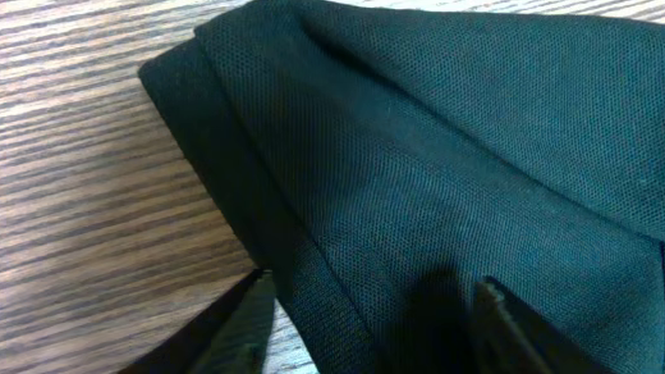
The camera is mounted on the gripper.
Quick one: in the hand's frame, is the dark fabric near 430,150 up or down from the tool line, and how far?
Up by 25 millimetres
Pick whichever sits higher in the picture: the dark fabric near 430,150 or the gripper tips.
The dark fabric near 430,150
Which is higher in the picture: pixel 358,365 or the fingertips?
The fingertips
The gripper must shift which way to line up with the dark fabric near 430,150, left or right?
Right
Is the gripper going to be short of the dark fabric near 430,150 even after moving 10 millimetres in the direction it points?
Yep
